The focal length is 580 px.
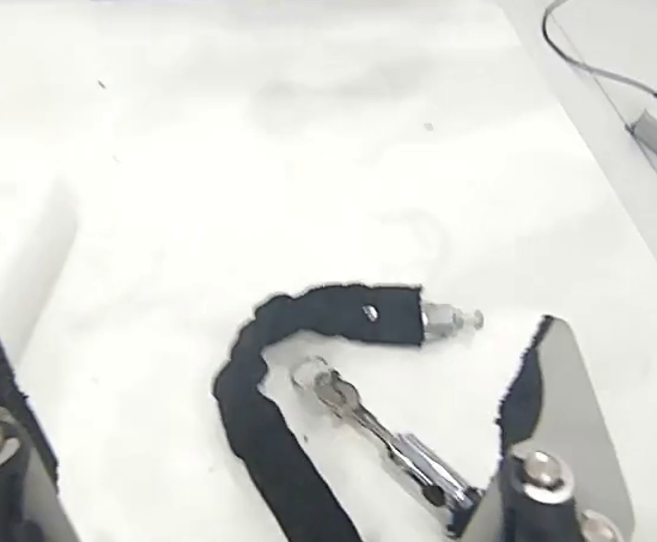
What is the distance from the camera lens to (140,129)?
1.349 feet

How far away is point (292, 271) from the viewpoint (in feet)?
1.110

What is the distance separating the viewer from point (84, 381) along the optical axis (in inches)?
11.03

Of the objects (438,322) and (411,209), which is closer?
(438,322)

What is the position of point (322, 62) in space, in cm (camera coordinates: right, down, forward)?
(-0.5, -17.1, 48.1)

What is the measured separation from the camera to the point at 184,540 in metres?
0.236

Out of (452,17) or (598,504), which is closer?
(598,504)

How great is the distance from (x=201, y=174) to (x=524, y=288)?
218 millimetres

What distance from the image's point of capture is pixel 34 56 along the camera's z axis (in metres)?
0.461

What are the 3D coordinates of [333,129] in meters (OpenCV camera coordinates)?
(0.003, -0.102, 0.426)

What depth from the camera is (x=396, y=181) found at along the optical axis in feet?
1.297

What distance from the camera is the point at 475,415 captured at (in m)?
0.288

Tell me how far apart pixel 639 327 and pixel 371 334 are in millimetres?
153

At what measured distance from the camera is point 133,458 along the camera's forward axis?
25.7 cm

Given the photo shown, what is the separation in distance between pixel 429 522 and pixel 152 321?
0.174 meters

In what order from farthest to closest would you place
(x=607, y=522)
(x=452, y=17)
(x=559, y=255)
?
(x=452, y=17), (x=559, y=255), (x=607, y=522)

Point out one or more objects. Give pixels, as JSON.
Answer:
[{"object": "chain", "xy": [279, 455]}]

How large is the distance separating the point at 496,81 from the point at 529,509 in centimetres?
44.9
